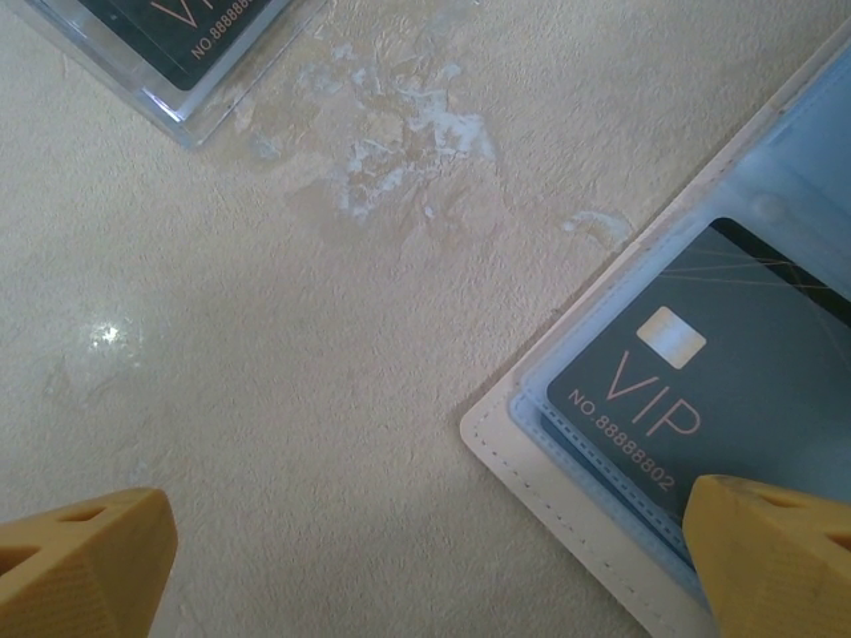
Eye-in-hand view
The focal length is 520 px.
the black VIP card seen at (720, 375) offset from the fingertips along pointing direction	1.8cm
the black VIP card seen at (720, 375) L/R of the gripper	Right
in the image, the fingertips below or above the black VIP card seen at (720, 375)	Below
